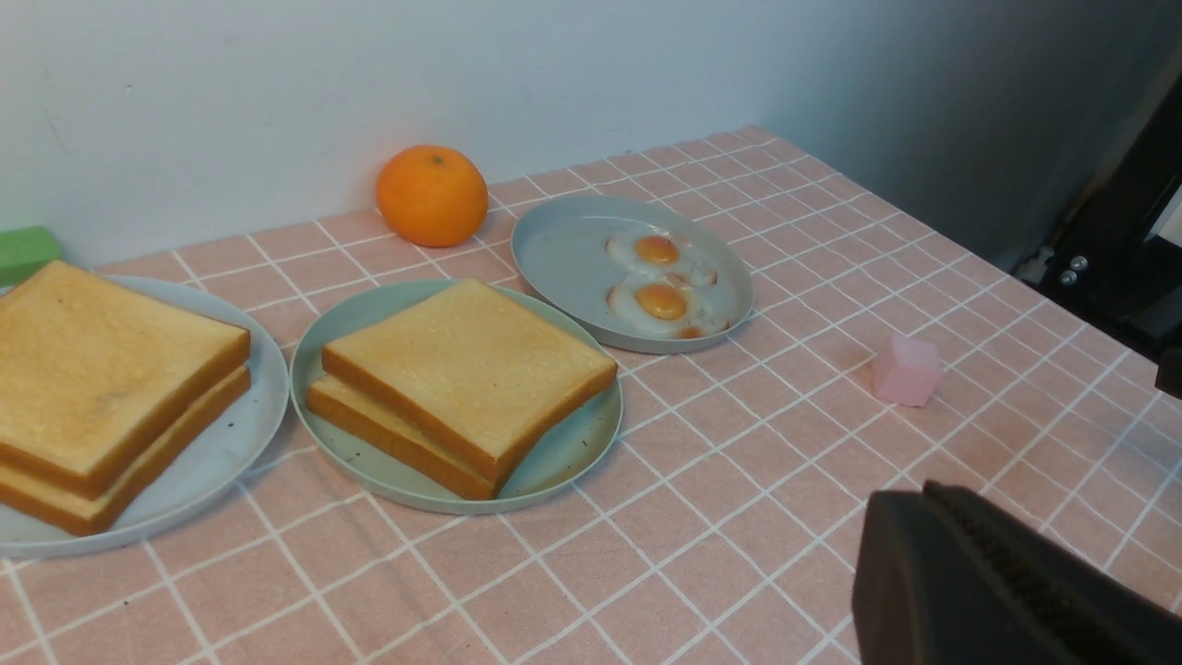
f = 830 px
In camera coordinates, the mint-green plate has a depth of 54 centimeters.
To grasp the orange at (432,190), the gripper must open about 9 centimeters.
